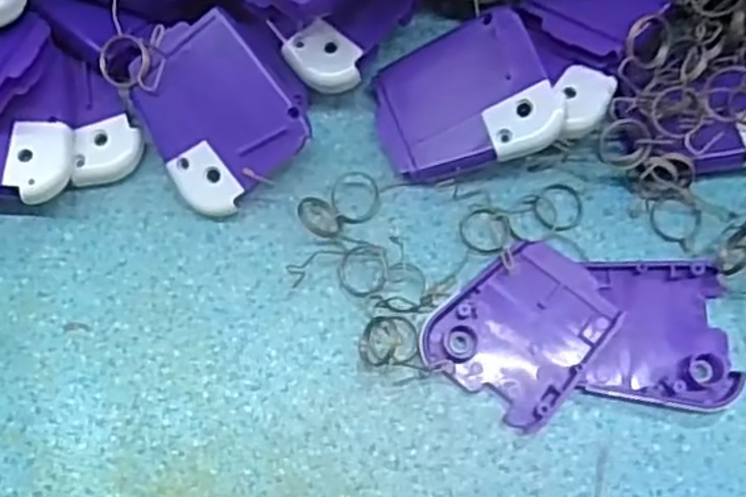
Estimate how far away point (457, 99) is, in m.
0.279
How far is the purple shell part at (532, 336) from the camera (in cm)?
27.9
